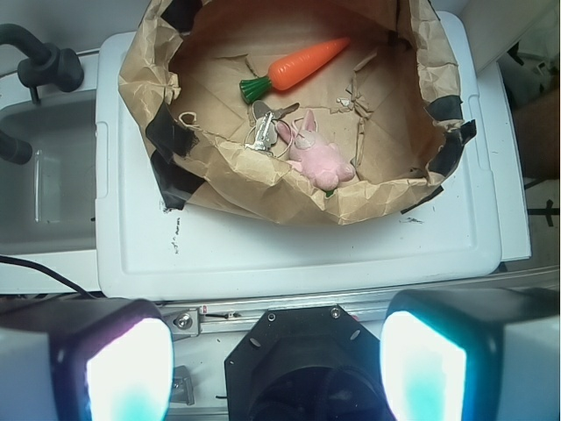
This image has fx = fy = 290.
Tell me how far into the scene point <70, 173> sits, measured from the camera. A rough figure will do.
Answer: Its depth is about 13 inches.
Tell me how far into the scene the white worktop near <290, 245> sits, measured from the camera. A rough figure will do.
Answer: Its depth is about 11 inches.
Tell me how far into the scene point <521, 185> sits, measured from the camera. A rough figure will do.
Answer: Its depth is about 11 inches.
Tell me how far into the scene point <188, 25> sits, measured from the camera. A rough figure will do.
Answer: Its depth is about 9 inches.
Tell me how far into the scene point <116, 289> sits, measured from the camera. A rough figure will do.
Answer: Its depth is about 11 inches.
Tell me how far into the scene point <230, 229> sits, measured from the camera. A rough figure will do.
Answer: Its depth is about 11 inches.
